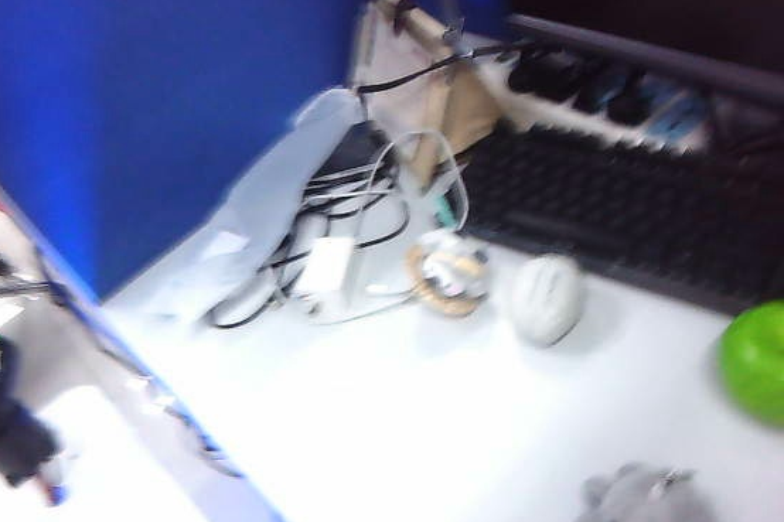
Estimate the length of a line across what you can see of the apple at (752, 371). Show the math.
True size: about 6.8 cm
Edge pixels: (752, 309), (752, 413)
Size in the image = 413 - 309 = 104 px
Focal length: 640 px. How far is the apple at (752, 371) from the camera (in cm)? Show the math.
Depth = focal length * true size / size in the image = 640 * 6.8 / 104 = 41.8 cm
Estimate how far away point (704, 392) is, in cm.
46.6
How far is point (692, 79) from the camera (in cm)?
49.2
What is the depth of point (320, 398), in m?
0.557
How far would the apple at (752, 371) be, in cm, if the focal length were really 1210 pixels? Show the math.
Depth = focal length * true size / size in the image = 1210 * 6.8 / 104 = 79.1 cm
